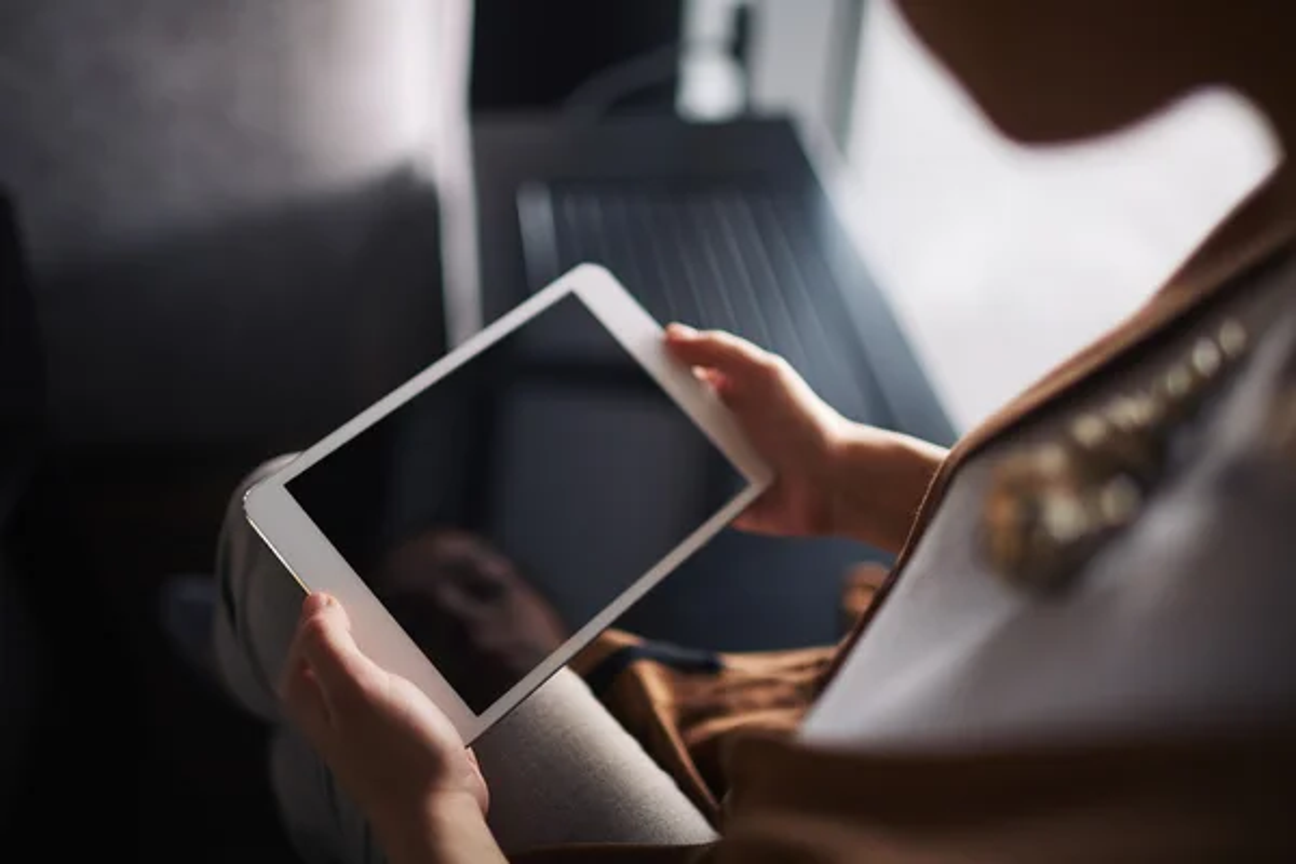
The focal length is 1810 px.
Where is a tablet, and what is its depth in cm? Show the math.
Location: (513, 497)
Opposite edges: (340, 597), (703, 385)
Size in pixels = √((703 − 340)² + (597 − 385)²) = 420 px
Real size ≈ 19.7 cm
Distance from the camera = focal length × real size / size in pixels = 1810 × 19.7 / 420 = 84.9 cm
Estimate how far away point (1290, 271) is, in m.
0.591
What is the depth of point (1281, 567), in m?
0.552
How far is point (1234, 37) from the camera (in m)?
0.555
